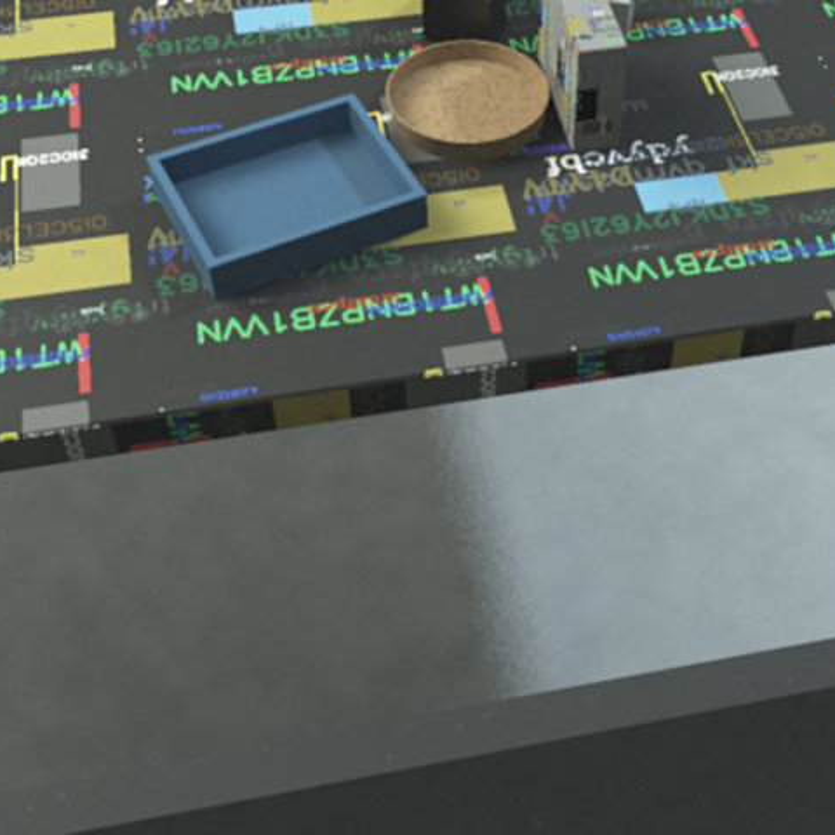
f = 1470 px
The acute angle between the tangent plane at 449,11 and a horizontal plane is 90°.
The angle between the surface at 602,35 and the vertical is 90°.
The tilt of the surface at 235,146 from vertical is 1°.
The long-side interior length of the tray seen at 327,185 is 12.6 cm.
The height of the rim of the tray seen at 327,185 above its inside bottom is 2.1 cm.
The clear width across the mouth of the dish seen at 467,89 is 10.4 cm.
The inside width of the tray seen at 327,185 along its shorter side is 9.7 cm.
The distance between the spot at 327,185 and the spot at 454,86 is 12.9 cm.
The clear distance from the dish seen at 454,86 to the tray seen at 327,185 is 2.0 cm.
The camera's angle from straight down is 40°.
